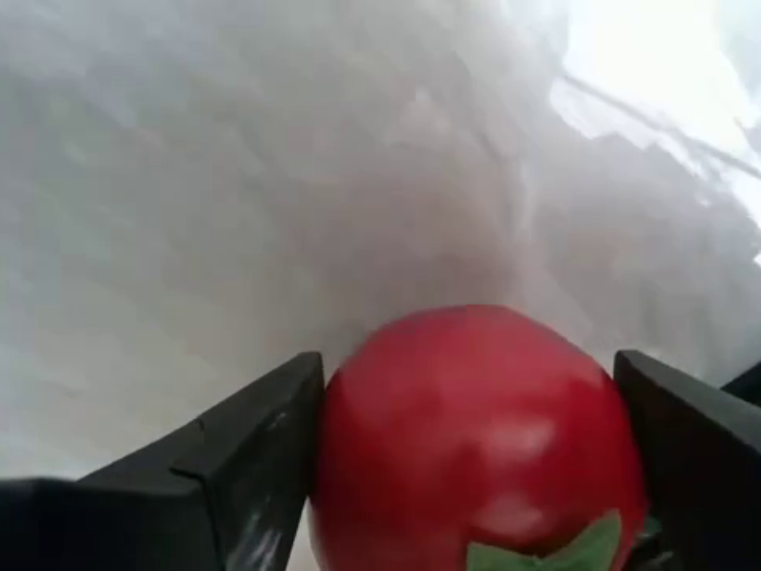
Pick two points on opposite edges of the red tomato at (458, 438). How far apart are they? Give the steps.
Real size ≈ 5.5 cm
Edge pixels: (322, 438), (631, 438)
Size in pixels = 631 - 322 = 309 px
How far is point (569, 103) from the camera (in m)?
0.114
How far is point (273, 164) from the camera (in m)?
0.113
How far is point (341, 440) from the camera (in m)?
0.088
